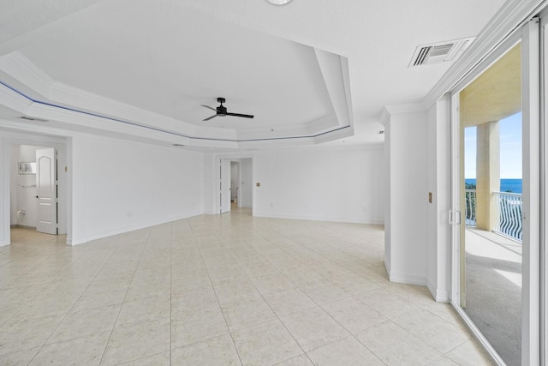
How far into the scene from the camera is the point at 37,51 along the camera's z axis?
8.81ft

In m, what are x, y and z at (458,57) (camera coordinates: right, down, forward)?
(1.51, -1.03, 1.92)

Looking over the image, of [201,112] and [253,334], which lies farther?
[201,112]

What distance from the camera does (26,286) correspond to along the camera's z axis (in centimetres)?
301

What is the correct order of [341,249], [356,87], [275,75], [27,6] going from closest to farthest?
[27,6], [356,87], [275,75], [341,249]

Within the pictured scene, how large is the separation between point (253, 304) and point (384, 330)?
4.31 ft

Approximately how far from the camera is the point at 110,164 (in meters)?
5.66

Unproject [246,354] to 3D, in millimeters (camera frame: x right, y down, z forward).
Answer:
(-222, 1364, 1869)

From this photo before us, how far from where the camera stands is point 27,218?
659 centimetres

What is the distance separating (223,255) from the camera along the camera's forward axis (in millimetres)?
4270

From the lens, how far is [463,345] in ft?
6.45

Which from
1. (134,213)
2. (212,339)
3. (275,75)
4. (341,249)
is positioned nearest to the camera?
(212,339)

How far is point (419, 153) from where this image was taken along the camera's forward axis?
10.1ft

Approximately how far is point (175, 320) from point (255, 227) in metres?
4.40

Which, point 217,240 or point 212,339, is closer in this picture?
point 212,339

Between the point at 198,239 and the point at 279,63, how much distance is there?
4105 mm

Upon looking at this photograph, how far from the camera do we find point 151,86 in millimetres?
3744

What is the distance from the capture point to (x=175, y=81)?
11.8 ft

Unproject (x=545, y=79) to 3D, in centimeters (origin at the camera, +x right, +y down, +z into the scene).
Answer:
(154, -59, 134)

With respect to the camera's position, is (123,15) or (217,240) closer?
(123,15)

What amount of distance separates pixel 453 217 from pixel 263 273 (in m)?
2.48

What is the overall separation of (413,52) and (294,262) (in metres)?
3.21

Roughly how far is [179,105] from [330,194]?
5.10 m
